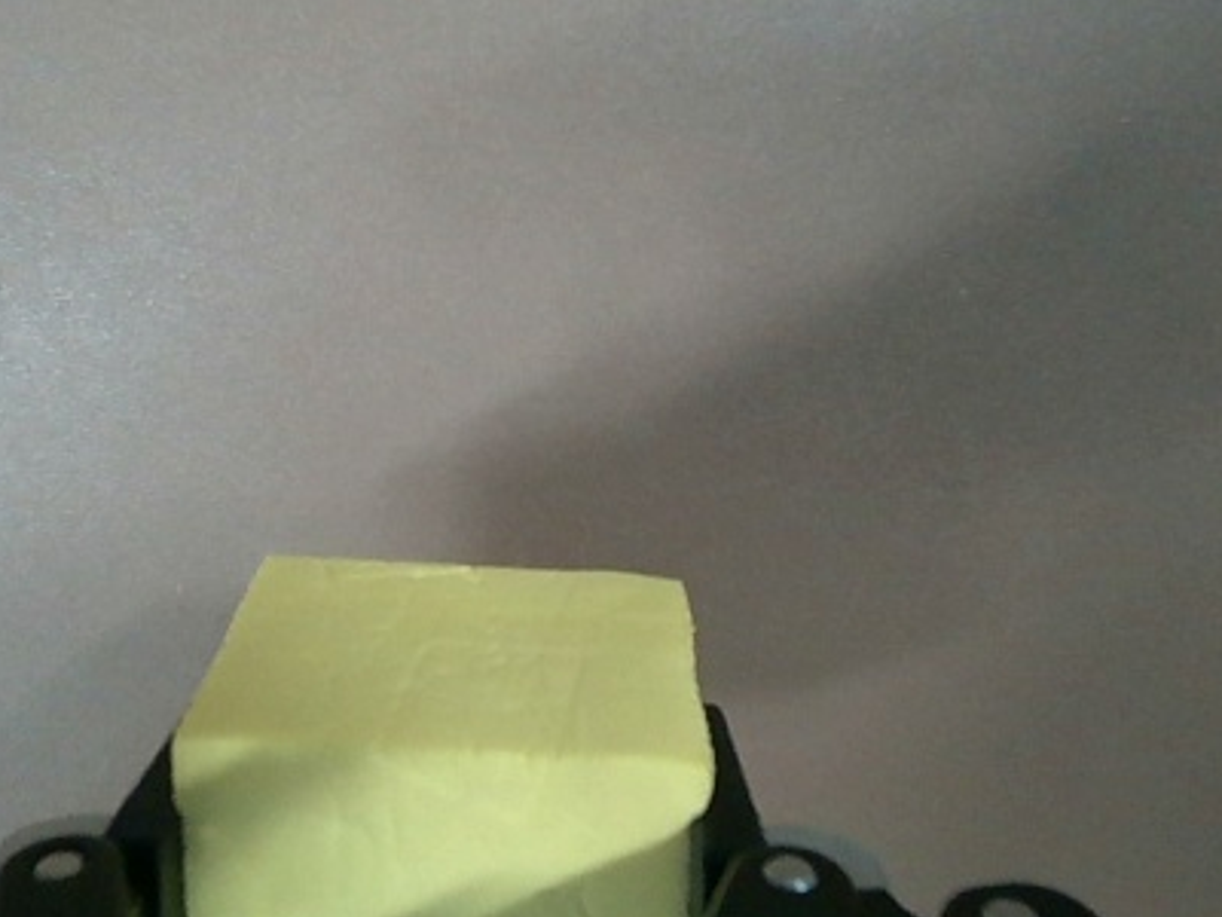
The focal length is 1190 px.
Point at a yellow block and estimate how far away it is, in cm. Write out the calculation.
Location: (441, 765)
Edges: (182, 812), (689, 826)
Size in pixels = √((689 − 182)² + (826 − 812)²) = 507 px
Real size ≈ 5.4 cm
Distance = focal length × real size ÷ size in pixels = 1190 × 5.4 ÷ 507 = 12.7 cm
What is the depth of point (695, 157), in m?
0.235
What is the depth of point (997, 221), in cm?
24.0
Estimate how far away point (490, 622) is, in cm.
15.0
